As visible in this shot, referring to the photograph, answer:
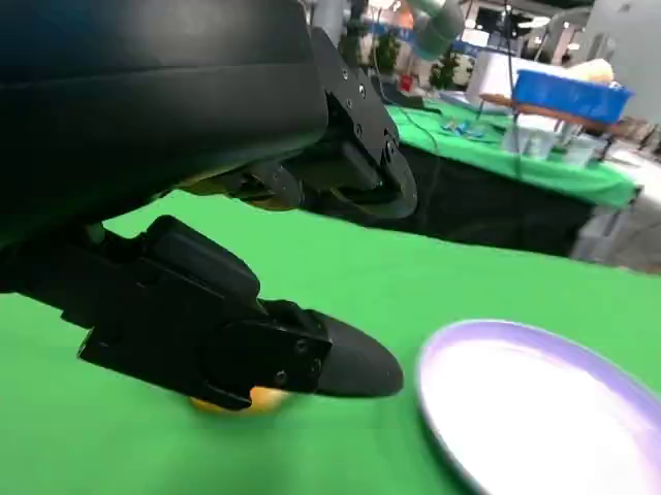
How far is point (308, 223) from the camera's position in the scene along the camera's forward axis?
1.769ft

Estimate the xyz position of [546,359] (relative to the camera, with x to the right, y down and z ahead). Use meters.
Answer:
(0.182, 0.096, 0.348)

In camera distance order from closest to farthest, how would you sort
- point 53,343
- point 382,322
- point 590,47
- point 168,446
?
1. point 168,446
2. point 53,343
3. point 382,322
4. point 590,47

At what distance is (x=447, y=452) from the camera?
238 mm

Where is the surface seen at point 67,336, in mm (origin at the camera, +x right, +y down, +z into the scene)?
(-193, 64, 290)

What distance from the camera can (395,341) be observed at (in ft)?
1.173

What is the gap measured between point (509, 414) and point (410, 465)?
0.319 ft

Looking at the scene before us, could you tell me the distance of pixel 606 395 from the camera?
1.051 ft

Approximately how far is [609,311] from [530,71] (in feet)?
2.163

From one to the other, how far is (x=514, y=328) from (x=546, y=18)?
480.0 cm

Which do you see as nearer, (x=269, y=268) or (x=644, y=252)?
(x=269, y=268)

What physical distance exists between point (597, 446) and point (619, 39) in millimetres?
1406

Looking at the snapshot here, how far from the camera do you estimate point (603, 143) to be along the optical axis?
37.47 inches

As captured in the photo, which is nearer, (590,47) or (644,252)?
(590,47)

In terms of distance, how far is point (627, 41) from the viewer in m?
1.203

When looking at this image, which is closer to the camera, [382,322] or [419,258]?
[382,322]

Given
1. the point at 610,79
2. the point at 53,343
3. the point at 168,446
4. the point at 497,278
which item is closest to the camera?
the point at 168,446

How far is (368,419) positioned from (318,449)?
0.043 metres

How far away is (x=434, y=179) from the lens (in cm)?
85.9

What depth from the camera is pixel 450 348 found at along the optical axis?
0.335 m

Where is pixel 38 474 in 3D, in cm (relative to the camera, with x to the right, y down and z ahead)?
(-15.0, 11.5, 20.3)

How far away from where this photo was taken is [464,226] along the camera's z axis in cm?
90.7

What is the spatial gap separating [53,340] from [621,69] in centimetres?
151.6
